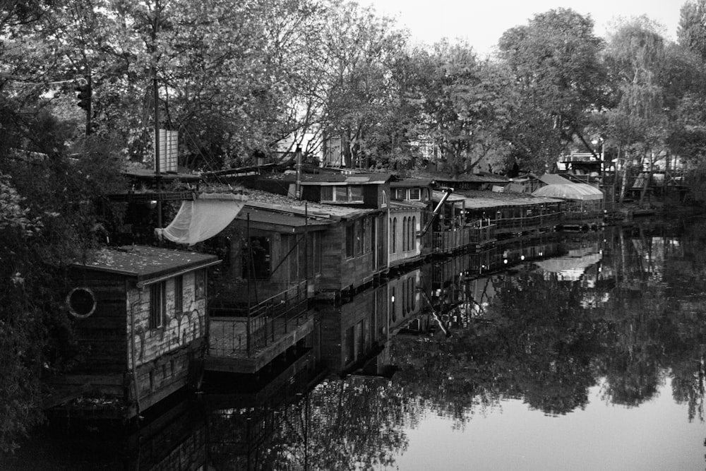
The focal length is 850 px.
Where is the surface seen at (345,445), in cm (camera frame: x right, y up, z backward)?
(-15, -434, -1758)

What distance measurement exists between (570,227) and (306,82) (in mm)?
38077

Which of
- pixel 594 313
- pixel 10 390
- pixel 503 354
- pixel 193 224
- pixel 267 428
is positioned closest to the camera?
pixel 10 390

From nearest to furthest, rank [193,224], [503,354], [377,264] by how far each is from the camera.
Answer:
1. [193,224]
2. [503,354]
3. [377,264]

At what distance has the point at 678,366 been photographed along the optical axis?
2456 centimetres

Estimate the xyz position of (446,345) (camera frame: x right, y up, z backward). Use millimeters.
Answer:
(2995, -3526, -27219)

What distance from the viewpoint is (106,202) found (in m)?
19.4

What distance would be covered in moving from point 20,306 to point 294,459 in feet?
19.6

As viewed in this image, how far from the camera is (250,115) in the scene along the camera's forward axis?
36031 mm

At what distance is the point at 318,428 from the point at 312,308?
1206 cm

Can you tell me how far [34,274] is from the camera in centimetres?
1572

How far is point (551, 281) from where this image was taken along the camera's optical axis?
138 feet

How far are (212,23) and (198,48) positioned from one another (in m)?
1.05

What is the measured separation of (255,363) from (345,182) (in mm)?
18471

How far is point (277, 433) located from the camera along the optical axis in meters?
18.0

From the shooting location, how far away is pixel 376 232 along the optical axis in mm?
38406

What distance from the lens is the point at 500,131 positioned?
6725cm

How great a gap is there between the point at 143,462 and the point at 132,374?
182 centimetres

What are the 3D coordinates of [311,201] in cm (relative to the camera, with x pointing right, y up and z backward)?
(-178, 146, -3672)

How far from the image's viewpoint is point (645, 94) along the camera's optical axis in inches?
3049

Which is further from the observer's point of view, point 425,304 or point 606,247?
point 606,247

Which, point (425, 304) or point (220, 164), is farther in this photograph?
point (220, 164)

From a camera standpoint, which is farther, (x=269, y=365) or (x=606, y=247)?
(x=606, y=247)
